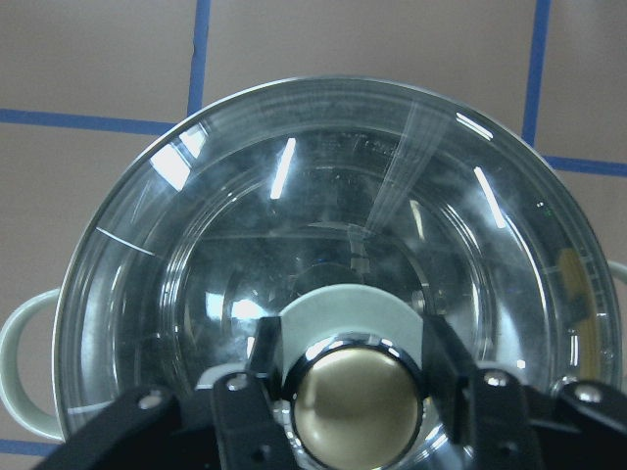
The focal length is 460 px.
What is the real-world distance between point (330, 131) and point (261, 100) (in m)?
0.030

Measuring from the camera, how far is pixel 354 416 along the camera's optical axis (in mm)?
134

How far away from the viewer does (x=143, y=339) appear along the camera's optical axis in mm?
196

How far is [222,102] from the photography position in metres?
0.180

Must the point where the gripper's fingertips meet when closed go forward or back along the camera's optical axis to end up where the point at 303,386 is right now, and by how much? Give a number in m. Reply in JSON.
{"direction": "back", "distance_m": 0.025}

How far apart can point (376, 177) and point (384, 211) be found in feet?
0.048

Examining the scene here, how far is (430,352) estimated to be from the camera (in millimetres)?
144

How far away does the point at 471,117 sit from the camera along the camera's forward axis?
0.180 metres

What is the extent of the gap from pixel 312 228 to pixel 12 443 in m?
0.298

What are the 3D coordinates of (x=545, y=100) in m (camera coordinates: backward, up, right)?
(-0.327, 0.095, 0.160)

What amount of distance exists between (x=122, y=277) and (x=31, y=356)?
0.197 meters

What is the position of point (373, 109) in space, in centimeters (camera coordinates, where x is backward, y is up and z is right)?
(-18.2, 4.9, 2.1)

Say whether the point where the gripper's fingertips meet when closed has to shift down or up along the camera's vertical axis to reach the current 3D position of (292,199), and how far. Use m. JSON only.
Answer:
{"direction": "up", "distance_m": 0.053}

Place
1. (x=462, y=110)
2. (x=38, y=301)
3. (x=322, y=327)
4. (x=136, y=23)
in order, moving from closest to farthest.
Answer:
(x=322, y=327) → (x=462, y=110) → (x=38, y=301) → (x=136, y=23)

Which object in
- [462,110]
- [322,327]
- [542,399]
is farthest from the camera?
[462,110]

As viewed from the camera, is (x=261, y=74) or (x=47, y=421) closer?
(x=47, y=421)

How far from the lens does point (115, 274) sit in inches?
7.50

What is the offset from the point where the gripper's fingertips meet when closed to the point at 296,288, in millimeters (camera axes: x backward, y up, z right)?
(-34, 15, -22)

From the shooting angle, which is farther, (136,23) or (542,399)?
(136,23)

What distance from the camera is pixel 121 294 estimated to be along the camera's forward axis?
0.630 feet

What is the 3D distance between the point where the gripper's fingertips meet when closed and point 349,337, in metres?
0.022

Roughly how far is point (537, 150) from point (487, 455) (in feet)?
0.975

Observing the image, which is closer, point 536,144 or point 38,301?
point 38,301

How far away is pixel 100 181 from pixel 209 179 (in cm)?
17.7

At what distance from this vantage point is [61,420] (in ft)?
0.619

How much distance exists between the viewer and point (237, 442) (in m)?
0.082

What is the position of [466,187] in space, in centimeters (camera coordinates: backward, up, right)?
(-18.8, 1.9, 6.0)
